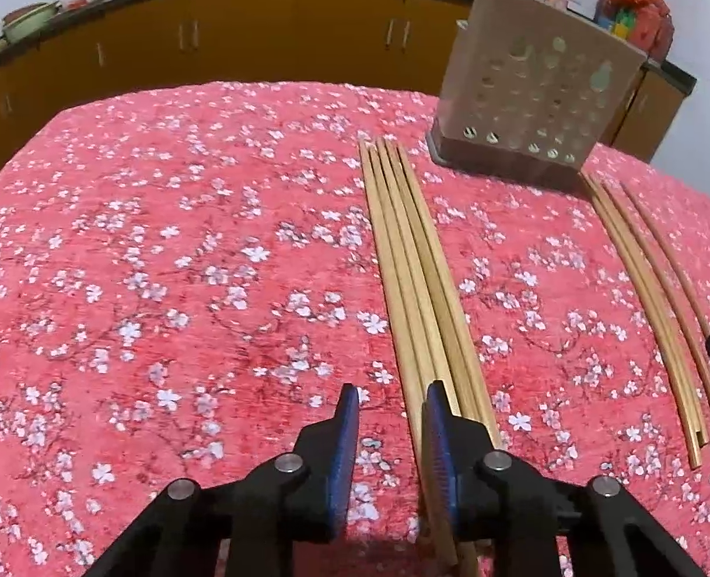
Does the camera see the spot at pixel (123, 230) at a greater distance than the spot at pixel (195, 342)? yep
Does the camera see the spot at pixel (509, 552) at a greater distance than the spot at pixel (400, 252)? nope
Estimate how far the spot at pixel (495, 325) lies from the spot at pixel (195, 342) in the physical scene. From the spot at pixel (195, 342) to the spot at pixel (495, 325) it is 13.8 centimetres.
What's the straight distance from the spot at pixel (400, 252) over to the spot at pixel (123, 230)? distance from the spot at pixel (400, 252) to the spot at pixel (123, 230) is roughly 16.2 centimetres
